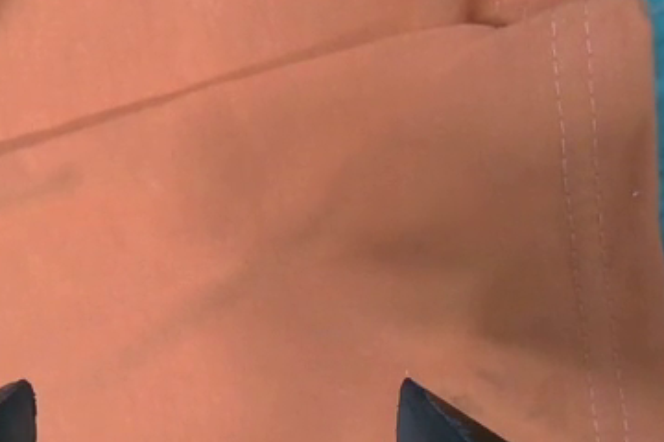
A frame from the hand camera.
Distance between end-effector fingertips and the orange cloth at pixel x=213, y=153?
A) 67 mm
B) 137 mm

A

